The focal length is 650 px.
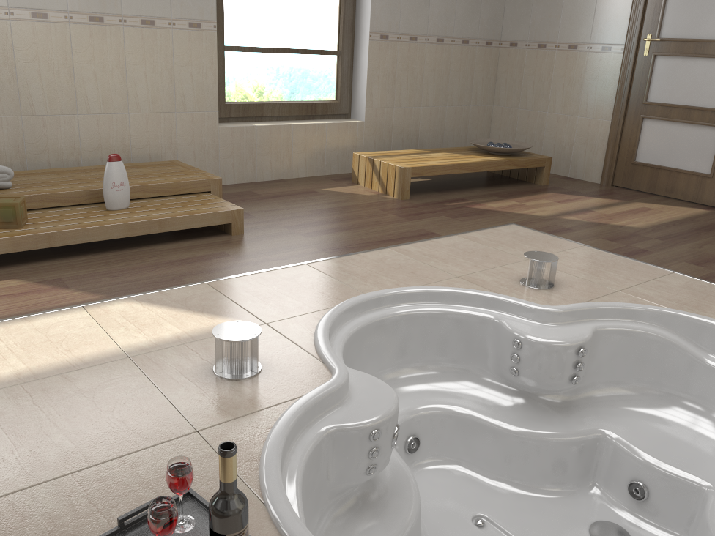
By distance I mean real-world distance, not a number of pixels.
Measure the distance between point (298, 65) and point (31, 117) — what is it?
1951 mm

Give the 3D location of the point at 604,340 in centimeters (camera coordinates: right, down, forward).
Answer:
(100, 29, 264)

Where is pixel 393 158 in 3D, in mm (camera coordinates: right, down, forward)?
(258, -779, 4631)

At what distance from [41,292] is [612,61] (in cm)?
441

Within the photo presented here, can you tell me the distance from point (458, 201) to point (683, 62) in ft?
6.39

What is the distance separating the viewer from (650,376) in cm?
267

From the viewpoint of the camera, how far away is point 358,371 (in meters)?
2.15

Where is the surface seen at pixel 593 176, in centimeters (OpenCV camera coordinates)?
(193, -75, 533)

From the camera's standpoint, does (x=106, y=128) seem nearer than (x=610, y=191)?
Yes

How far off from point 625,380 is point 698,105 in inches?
112

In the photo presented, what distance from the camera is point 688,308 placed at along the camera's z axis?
272 centimetres

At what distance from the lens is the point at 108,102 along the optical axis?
3905 millimetres

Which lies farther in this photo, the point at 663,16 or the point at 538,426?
the point at 663,16

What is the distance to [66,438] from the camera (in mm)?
1632

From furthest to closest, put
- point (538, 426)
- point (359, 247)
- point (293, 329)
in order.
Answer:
point (359, 247) > point (538, 426) > point (293, 329)

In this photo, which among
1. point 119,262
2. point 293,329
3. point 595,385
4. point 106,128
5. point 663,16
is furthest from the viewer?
point 663,16

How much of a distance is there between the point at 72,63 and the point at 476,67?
340 centimetres

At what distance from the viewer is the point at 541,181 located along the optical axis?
16.7ft

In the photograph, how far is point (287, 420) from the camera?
5.67 feet

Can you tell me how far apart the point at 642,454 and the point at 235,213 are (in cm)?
217

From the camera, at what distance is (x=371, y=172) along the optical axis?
4.62 meters

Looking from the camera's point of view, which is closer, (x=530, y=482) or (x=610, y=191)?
(x=530, y=482)

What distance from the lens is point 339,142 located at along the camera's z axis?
5.05 m
